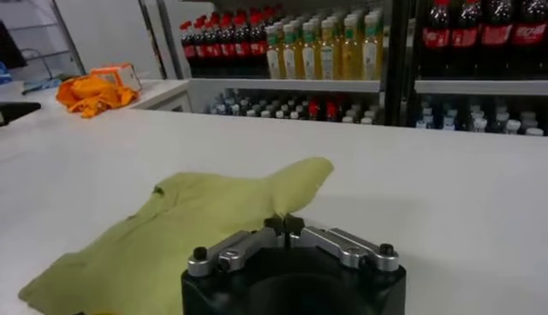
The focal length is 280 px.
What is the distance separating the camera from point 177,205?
387mm

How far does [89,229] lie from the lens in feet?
1.228

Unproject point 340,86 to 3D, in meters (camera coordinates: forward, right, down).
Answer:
(0.995, 0.222, -0.259)

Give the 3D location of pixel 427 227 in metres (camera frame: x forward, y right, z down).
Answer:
(0.305, 0.163, 0.072)

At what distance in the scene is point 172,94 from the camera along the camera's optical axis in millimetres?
962

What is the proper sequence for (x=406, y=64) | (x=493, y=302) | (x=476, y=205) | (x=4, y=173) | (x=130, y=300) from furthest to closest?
(x=406, y=64) → (x=4, y=173) → (x=476, y=205) → (x=130, y=300) → (x=493, y=302)

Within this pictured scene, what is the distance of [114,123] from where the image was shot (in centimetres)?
71.9

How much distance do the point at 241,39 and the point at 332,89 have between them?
1.348ft

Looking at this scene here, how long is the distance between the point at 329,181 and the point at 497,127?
78.7cm

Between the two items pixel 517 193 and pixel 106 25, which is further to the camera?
pixel 106 25

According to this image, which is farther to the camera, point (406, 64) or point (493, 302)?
point (406, 64)

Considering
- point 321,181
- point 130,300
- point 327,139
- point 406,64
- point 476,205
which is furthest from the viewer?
point 406,64

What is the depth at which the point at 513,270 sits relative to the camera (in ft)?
0.827

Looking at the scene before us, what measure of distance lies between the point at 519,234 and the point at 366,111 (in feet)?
2.965

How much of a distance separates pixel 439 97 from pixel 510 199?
2.838ft

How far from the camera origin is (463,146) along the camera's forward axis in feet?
1.376

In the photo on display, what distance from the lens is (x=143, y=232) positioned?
344mm

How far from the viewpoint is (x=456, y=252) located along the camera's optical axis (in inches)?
10.81

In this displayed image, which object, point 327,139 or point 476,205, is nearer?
point 476,205

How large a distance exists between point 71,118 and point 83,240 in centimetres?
61.4

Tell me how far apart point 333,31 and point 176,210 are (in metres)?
0.835

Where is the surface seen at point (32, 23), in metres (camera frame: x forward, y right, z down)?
(2.265, -1.965, -1.100)

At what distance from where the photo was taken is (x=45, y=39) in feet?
7.692
